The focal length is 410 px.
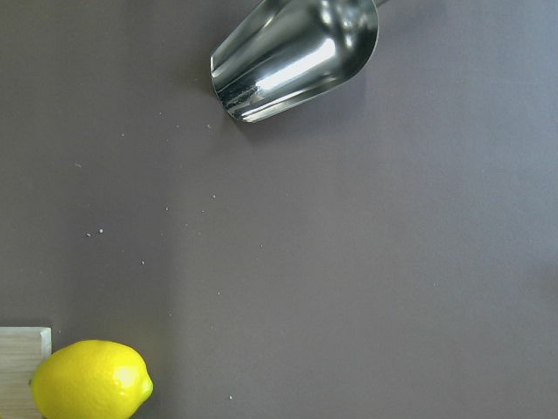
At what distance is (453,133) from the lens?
0.380 meters

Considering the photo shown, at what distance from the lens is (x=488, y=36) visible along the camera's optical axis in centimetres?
38.3

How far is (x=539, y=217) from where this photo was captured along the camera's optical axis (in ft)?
1.266

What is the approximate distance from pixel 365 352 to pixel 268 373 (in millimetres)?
90

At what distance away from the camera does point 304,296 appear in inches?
14.56

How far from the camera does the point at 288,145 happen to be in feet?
1.210

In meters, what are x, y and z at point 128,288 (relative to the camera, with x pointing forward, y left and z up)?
(0.359, 0.132, -0.070)

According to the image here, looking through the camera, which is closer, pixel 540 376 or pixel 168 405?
pixel 168 405

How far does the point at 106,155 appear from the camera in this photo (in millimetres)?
358

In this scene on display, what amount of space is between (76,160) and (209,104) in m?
0.126

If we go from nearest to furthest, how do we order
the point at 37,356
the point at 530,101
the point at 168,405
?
the point at 37,356, the point at 168,405, the point at 530,101

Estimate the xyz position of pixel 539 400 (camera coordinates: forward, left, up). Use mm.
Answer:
(386, -249, -183)

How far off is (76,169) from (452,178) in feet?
1.117

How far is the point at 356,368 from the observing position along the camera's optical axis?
1.224 ft

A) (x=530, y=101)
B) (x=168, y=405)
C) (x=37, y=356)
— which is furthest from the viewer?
(x=530, y=101)

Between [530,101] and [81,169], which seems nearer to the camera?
[81,169]

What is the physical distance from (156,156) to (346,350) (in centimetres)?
24.5

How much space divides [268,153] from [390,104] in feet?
0.402

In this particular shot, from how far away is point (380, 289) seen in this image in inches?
14.76

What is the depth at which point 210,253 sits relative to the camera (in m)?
0.364

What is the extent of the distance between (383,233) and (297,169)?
0.326 feet

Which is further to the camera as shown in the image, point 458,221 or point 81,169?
point 458,221

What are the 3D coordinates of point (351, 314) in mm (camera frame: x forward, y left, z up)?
(373, -66, -97)
